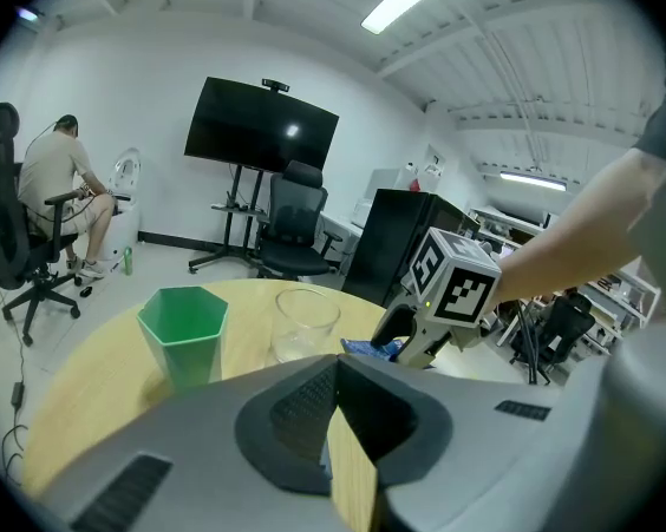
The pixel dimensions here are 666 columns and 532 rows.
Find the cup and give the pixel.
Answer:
(185,335)

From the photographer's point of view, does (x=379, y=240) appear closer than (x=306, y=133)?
Yes

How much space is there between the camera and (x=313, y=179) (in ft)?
7.28

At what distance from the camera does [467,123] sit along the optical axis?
330.1 centimetres

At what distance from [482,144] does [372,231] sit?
238.38 inches

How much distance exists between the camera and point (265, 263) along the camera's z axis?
1635mm

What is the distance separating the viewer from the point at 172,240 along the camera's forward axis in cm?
243.3

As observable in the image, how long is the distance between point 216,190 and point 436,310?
3.29 meters

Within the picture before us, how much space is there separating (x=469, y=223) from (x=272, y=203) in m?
2.08

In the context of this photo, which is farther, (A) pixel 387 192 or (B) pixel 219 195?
(B) pixel 219 195

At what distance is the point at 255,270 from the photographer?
281.2 centimetres

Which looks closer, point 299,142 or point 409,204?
point 409,204

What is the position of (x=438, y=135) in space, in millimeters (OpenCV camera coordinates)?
(2760, -3462, 3600)

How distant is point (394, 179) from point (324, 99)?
2.03 meters

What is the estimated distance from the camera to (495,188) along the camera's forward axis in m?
5.01

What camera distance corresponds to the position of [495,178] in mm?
4825

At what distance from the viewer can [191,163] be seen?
6.996ft

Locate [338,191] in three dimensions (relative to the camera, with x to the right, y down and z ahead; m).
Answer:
(0.103, -1.515, 3.441)
